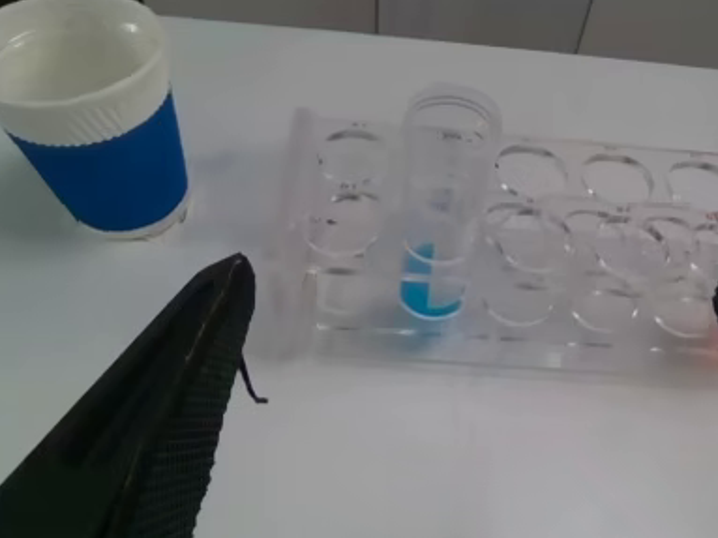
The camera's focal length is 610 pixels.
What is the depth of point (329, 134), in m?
0.253
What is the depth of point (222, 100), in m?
0.362
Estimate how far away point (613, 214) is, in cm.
24.4
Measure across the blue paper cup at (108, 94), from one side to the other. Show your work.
Physical span: about 7.6 cm
Edge pixels: (29, 162), (166, 45)
Span in the image = sqrt((166 - 29)^2 + (162 - 45)^2) = 180 px
